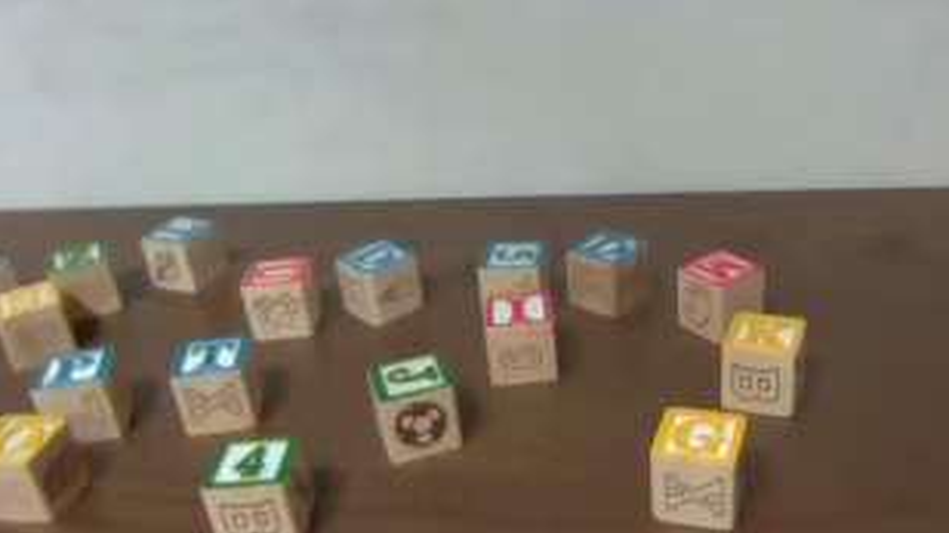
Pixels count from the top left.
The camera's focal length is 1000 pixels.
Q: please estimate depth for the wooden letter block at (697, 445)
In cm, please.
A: 34.6 cm
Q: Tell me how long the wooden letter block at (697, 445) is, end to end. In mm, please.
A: 41 mm
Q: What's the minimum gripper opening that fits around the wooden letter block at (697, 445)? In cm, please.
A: 3.0 cm
